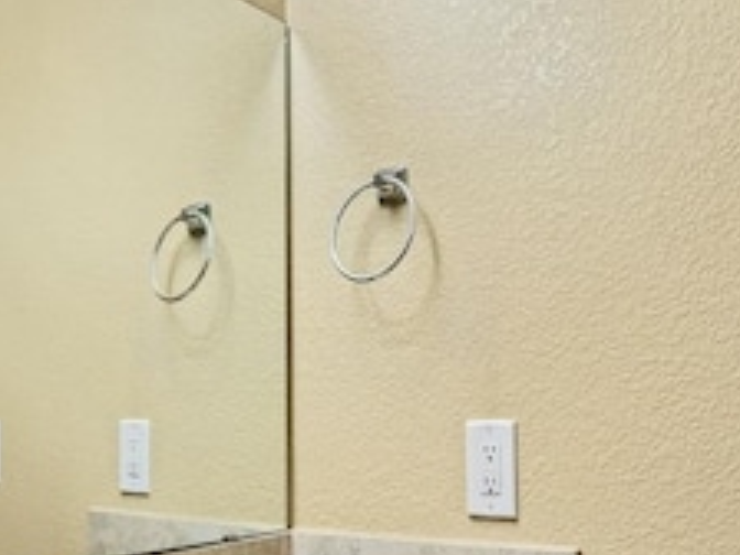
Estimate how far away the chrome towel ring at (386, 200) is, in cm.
132.5
